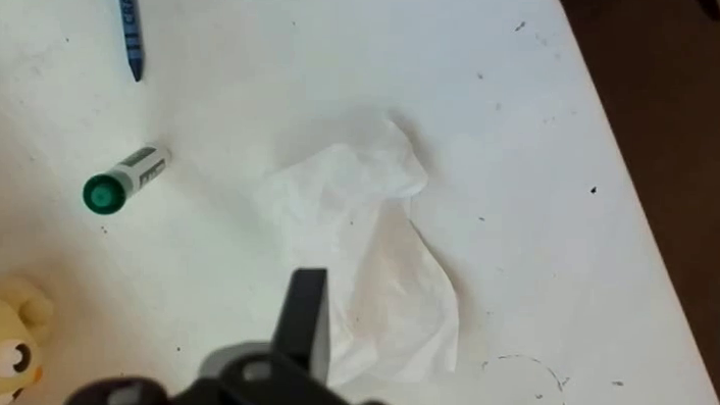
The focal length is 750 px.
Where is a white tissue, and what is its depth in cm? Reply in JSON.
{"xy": [335, 198], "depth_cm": 41.7}
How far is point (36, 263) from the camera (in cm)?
44.3
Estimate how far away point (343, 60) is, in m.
0.437
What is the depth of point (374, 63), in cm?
44.0
